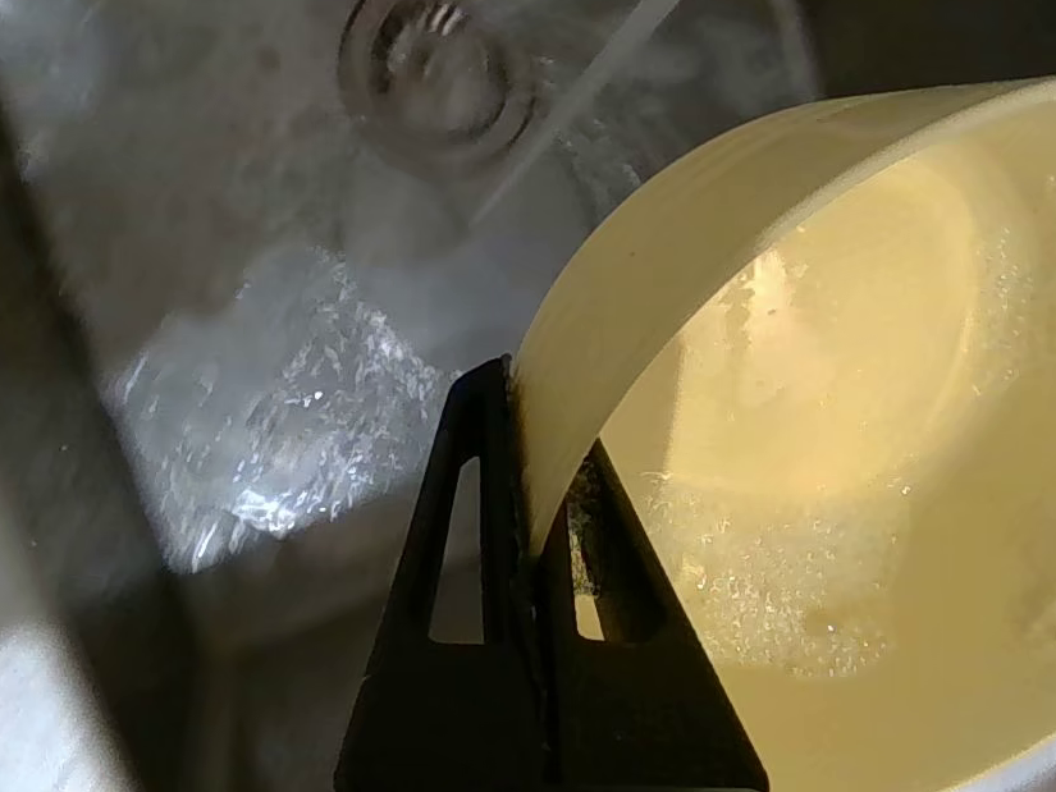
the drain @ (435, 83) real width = 4.5 in
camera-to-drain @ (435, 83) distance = 18.8 in
